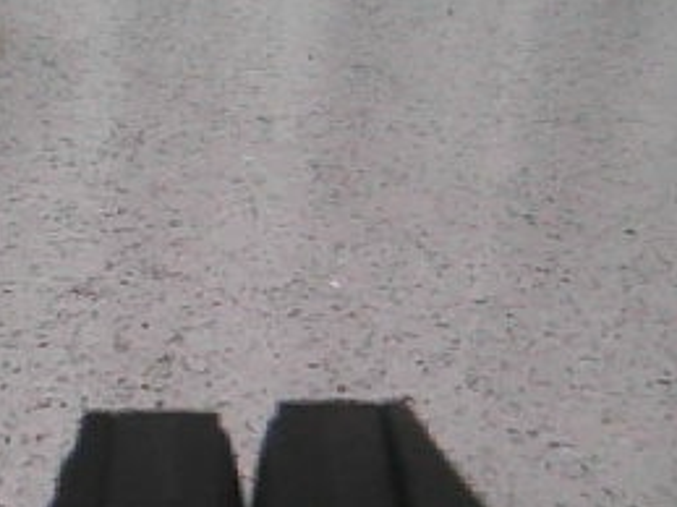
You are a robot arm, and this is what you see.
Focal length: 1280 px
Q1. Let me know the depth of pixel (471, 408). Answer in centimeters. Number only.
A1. 30.3

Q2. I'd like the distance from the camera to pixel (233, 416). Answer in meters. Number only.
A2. 0.286

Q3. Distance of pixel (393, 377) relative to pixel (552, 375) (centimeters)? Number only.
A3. 4.0

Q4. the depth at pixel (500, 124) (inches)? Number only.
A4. 18.2

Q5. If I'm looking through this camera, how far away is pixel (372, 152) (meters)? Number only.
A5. 0.425

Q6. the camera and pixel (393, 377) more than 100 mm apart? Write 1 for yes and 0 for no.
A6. 1

